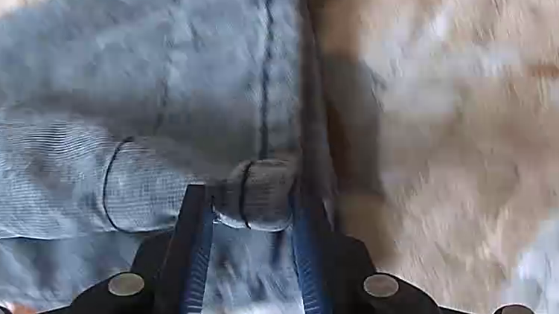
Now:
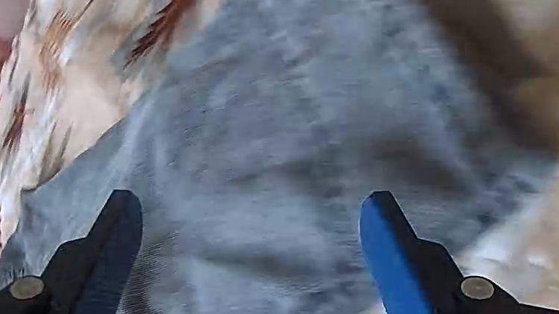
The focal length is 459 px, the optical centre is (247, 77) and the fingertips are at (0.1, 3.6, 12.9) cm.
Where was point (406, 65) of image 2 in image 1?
[257, 116]
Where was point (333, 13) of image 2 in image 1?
[231, 25]
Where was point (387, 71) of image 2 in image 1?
[240, 110]
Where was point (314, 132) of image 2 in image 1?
[156, 117]
